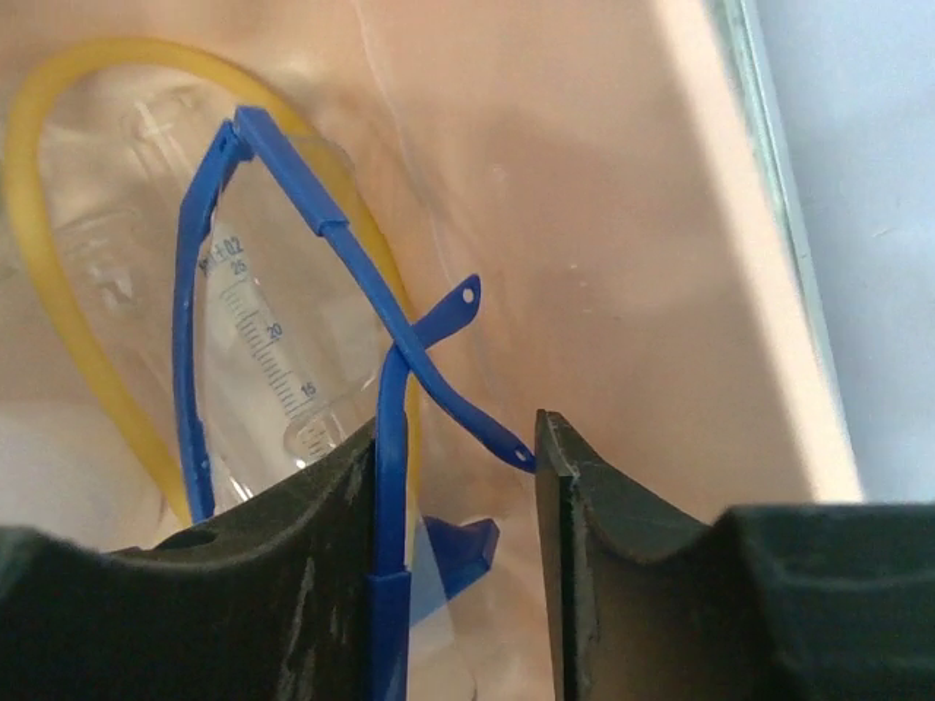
To reach the pink bin @ x=741, y=219, which vertical direction in the picture must the yellowish tubing @ x=54, y=88 travel?
=> Down
Would you say the gripper sits to the left of the yellowish tubing @ x=54, y=88? True or false?
=> False
Would getting the yellowish tubing @ x=54, y=88 to the pink bin @ x=741, y=219 involve moving it closer to the camera or farther from the camera?
=> Closer
Which way must the pink bin @ x=741, y=219 move to be centred horizontally in the photo, right or left?
=> Left
